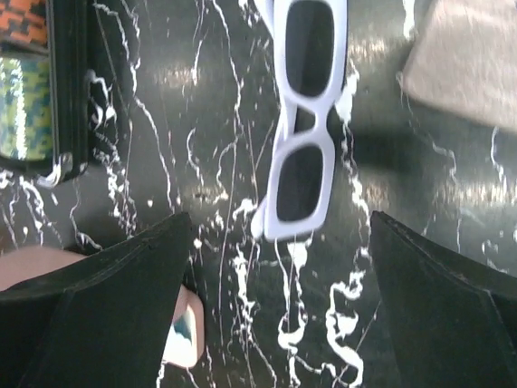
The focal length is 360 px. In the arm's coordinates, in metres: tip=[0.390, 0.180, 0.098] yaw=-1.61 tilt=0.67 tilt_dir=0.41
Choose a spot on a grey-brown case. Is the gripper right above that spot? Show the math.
Grey-brown case: pixel (491, 43)
Spot straight below the gripper: (319, 176)
Error right in the picture ≈ 0.078 m
Error up in the picture ≈ 0.072 m
Picture right, in the arm's axes = (cos(yaw), sin(yaw)) = (cos(-1.61), sin(-1.61)) = (-0.039, -0.999)
Picture up, in the arm's axes = (-sin(yaw), cos(yaw)) = (0.999, -0.039)
Move = error right × picture right + error up × picture up = 0.078 × (-0.039, -0.999) + 0.072 × (0.999, -0.039) = (0.069, -0.081) m
New position = tip + move = (0.390, 0.180) + (0.069, -0.081) = (0.459, 0.099) m
Length of the move = √(0.069² + (-0.081)²) = 0.106 m
Lined up (within 0.02 m)? 0.106 ≥ 0.02, so no
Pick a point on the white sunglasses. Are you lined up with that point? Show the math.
White sunglasses: pixel (305, 107)
Spot straight below the gripper: (319, 176)
Error right in the picture ≈ -0.005 m
Error up in the picture ≈ 0.043 m
Picture right, in the arm's axes = (cos(yaw), sin(yaw)) = (cos(-1.61), sin(-1.61)) = (-0.039, -0.999)
Picture up, in the arm's axes = (-sin(yaw), cos(yaw)) = (0.999, -0.039)
Move = error right × picture right + error up × picture up = -0.005 × (-0.039, -0.999) + 0.043 × (0.999, -0.039) = (0.043, 0.003) m
New position = tip + move = (0.390, 0.180) + (0.043, 0.003) = (0.433, 0.183) m
Length of the move = √(0.043² + 0.003²) = 0.043 m
Lined up (within 0.02 m)? 0.043 ≥ 0.02, so no
